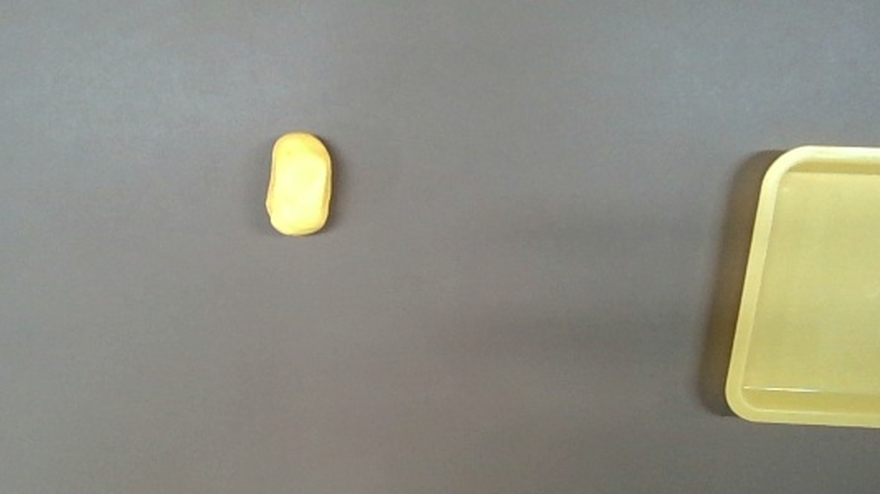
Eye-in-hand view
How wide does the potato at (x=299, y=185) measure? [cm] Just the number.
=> 6
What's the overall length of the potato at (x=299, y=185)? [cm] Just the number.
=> 9
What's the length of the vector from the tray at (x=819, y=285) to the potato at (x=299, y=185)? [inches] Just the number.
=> 20
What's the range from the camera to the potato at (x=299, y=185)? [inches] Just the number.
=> 22
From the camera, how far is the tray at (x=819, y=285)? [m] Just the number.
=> 0.60
